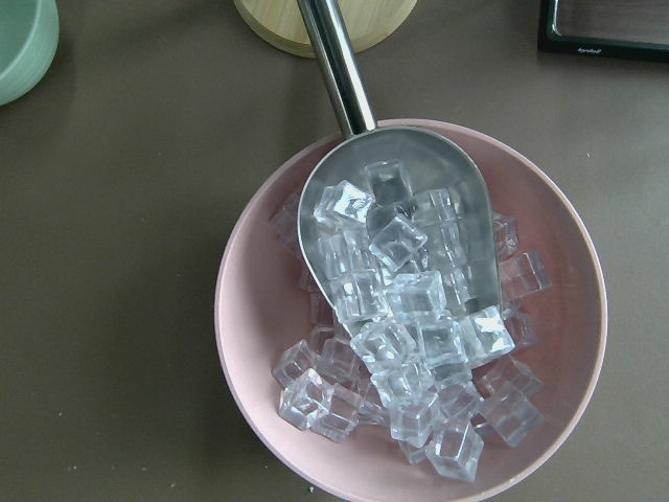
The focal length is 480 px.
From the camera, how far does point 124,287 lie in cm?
35.6

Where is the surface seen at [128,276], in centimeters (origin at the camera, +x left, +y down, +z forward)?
(15.3, 2.0, 35.6)

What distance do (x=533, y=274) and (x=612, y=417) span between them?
0.424ft

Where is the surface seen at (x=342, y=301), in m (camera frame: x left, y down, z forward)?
(-0.003, 0.027, 0.254)

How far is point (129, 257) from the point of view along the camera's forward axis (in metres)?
0.36

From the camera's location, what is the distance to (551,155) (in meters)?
0.34

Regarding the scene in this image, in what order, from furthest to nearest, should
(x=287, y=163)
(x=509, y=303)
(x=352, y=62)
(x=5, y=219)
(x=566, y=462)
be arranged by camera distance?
(x=5, y=219) → (x=566, y=462) → (x=509, y=303) → (x=287, y=163) → (x=352, y=62)

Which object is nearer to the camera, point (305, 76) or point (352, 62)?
point (352, 62)

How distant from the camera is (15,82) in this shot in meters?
0.33

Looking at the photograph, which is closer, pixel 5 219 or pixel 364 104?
pixel 364 104

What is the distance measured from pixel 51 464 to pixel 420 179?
0.33 metres

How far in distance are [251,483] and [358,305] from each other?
0.569 feet

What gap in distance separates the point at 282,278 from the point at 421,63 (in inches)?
7.45

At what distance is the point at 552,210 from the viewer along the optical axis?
0.841 ft

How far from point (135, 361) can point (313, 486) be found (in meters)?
0.15

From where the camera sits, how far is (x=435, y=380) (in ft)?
0.84

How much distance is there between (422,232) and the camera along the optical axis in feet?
0.81

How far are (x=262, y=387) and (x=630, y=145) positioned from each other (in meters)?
0.30

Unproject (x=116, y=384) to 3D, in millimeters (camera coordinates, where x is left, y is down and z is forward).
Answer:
(159, 98, 350)

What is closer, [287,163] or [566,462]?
[287,163]

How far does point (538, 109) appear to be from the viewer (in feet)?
1.14

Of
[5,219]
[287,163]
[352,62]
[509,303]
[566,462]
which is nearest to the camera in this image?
[352,62]

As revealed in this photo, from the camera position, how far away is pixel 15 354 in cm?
35.6
